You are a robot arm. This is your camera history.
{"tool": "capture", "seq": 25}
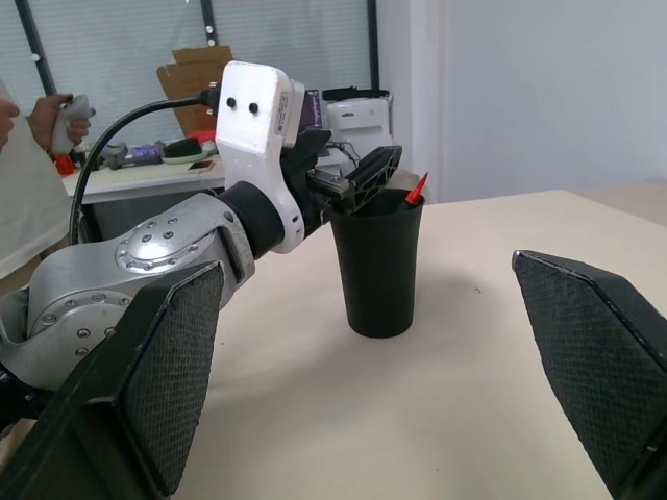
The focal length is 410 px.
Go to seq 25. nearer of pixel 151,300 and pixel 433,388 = pixel 151,300
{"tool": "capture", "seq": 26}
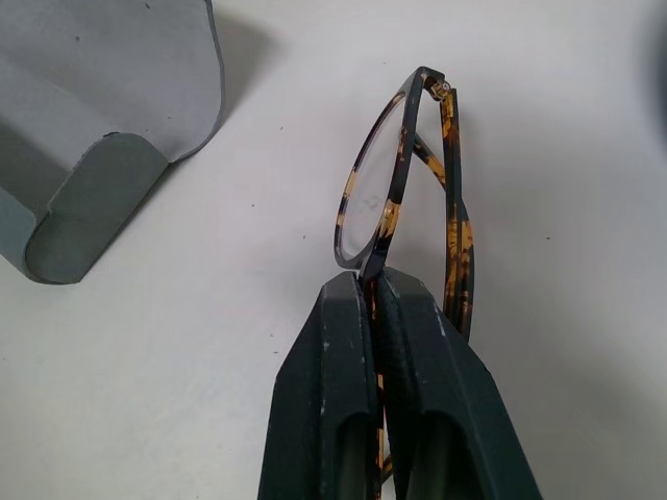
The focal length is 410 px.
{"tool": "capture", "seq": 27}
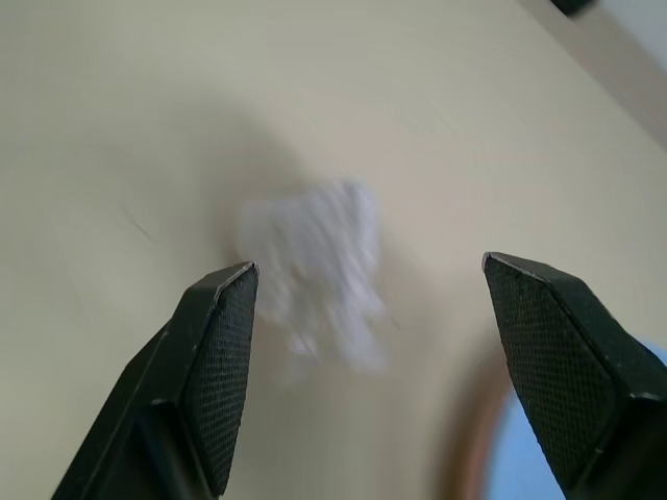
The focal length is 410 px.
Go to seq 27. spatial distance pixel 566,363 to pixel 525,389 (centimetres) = 1.5
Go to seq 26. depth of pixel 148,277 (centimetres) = 15.4
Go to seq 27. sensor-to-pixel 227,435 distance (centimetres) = 7.5
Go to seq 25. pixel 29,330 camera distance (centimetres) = 18.2
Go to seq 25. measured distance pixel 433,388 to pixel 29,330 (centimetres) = 24.4
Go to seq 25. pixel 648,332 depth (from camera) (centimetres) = 6.2
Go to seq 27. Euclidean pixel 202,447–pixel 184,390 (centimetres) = 1.2
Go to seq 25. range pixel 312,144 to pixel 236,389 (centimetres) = 18.7
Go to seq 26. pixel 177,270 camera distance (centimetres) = 15.4
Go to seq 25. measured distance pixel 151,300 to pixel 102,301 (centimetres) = 13.4
